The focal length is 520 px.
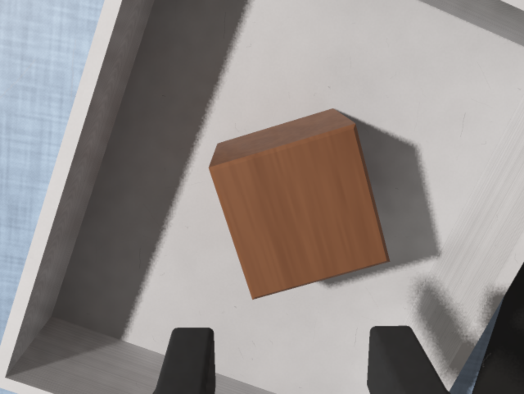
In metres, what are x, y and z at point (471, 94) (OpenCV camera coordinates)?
(0.094, -0.046, 0.236)

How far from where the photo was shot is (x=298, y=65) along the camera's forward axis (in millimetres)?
231

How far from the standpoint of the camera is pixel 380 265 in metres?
0.257

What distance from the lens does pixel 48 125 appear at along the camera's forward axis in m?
0.238

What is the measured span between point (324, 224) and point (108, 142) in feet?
0.361

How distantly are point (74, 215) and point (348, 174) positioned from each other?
0.394 feet

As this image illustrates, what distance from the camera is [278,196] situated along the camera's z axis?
0.622 ft

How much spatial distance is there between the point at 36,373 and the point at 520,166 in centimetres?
22.1

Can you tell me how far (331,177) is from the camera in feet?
0.617

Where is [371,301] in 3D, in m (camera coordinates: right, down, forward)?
(0.055, 0.052, 0.262)

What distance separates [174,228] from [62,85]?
0.082m

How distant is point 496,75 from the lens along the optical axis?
0.234m

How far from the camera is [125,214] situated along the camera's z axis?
0.811 feet

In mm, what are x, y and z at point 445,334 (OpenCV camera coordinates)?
(79, 59, 224)

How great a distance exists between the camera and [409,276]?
0.259 m

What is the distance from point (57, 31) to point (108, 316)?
5.44 inches

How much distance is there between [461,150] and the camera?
0.795 ft
